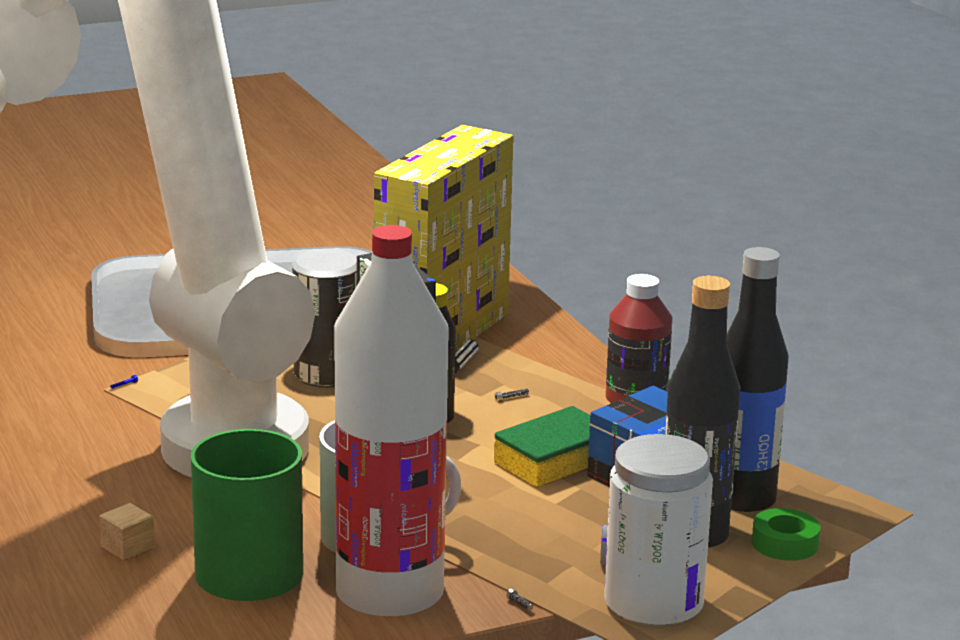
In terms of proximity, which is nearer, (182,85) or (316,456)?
(182,85)

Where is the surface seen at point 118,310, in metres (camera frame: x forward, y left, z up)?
(2.258, 0.376, 0.010)

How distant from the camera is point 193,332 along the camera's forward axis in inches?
74.13

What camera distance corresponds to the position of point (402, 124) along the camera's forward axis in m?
5.63

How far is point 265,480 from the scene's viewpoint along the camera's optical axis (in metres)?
1.71

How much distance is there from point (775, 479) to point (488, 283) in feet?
1.46

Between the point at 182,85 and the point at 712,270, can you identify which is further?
the point at 712,270

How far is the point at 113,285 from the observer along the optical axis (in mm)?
2319

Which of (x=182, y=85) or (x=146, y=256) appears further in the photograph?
(x=146, y=256)

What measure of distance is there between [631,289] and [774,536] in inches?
12.91

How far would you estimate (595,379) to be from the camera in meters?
2.14

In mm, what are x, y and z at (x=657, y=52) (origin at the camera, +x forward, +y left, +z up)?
(6279, -514, 774)

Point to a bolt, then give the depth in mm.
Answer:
(518,599), 1743 mm

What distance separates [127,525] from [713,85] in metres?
4.39

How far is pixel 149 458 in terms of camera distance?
1966 mm

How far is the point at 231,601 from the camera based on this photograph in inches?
68.61

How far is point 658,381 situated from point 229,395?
1.382 ft

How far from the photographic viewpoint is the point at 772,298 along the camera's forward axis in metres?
1.83
